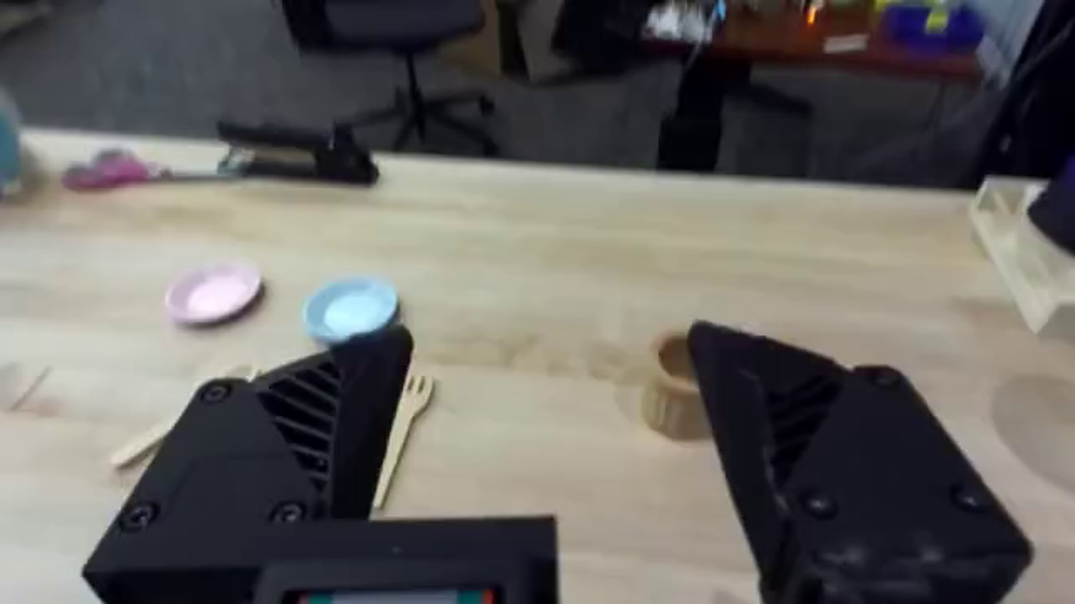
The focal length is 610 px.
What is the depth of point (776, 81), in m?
2.915
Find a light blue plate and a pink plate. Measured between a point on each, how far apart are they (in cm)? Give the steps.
Light blue plate: pixel (350, 309), depth ≈ 53.3 cm
Pink plate: pixel (214, 294), depth ≈ 54.8 cm
Offset in the image plane ≈ 12.7 cm
Depth offset = 54.8 - 53.3 = 1.5 cm
Total distance = √(offset in the image plane² + depth offset²) = √(12.7² + 1.5²) = 12.8 cm
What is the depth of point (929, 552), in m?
0.099
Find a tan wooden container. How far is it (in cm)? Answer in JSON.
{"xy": [676, 386], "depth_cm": 40.1}
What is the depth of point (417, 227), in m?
0.627
